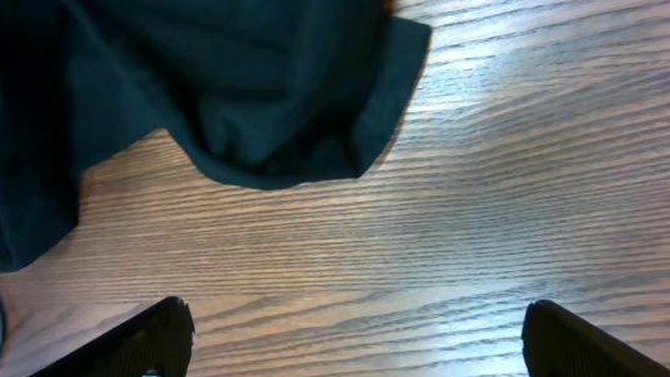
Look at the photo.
up-down alignment to the black fabric at (232, 46), tool frame = 1.6 inches up
L/R offset from the jaws to the black fabric at (232, 46) = 2.8 inches left
fingertip approach offset of the black fabric at (232, 46) = 6.4 inches
